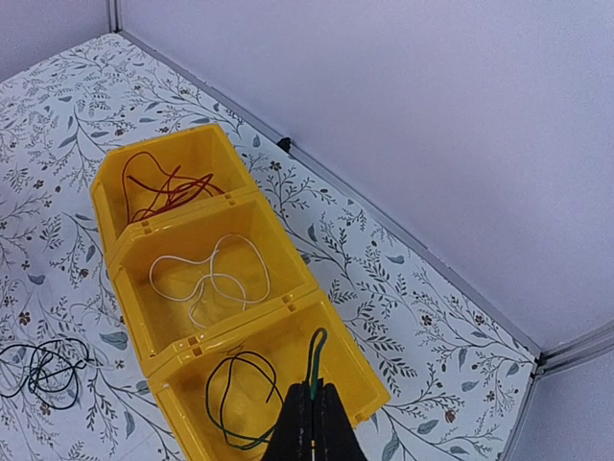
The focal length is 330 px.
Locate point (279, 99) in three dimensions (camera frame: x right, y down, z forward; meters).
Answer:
(-0.045, -0.203, 0.488)

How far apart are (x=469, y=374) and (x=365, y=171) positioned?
1.040 feet

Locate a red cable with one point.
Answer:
[164,193]

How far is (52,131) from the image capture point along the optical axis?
0.409 metres

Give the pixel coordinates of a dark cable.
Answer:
[315, 354]

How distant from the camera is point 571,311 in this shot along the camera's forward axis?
351mm

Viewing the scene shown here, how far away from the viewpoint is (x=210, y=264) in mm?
353

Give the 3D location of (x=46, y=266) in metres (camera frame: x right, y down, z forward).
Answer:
(-0.311, 0.045, 0.301)

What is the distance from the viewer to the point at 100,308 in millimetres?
298

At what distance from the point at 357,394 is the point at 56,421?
0.303m

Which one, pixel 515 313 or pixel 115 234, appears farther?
pixel 515 313

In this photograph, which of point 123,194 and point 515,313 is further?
point 515,313

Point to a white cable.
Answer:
(211, 275)

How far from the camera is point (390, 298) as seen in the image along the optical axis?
1.293 ft

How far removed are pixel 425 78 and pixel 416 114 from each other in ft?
0.158

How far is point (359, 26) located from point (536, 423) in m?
0.591

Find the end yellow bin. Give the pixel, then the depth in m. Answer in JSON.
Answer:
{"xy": [361, 369], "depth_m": 0.260}

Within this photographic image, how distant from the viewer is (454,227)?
422 millimetres

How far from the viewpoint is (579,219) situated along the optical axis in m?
0.288

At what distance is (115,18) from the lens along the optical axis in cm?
62.2

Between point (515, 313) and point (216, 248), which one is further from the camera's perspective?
point (515, 313)
